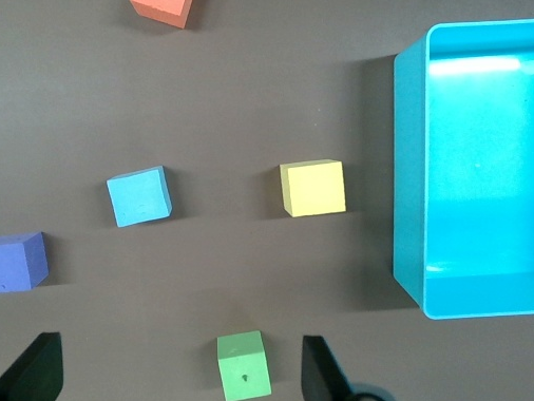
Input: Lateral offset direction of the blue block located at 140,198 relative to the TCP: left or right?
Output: Left
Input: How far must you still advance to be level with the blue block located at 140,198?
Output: 0.323 meters
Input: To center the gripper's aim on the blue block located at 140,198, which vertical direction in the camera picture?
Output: Up
